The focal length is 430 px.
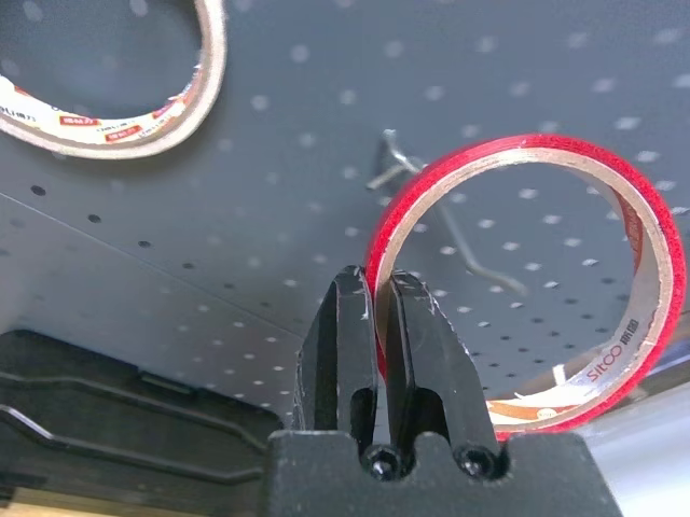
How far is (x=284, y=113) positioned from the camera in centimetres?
18.1

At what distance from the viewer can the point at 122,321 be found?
0.847ft

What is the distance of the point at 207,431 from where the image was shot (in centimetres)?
29.2

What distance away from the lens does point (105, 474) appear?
0.236m

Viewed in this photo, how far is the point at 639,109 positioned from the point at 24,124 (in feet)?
0.837

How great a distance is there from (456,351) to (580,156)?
0.194 ft

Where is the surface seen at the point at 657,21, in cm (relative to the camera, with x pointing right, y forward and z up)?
(12.7, 16.9, 9.4)

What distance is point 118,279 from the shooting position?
236 millimetres

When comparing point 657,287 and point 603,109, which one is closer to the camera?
point 657,287

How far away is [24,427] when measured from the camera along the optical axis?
21.9 cm

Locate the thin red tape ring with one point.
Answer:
(528,145)

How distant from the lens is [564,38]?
17.0cm

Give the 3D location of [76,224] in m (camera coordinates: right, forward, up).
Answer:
(-0.129, 0.210, 0.016)

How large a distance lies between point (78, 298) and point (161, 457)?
108 mm

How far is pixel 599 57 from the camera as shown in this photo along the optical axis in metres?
0.177

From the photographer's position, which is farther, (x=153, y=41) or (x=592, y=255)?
(x=592, y=255)

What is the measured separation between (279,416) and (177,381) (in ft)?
0.295

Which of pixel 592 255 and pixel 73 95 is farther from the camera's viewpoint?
pixel 592 255

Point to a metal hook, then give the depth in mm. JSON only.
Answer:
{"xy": [456, 234], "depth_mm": 234}
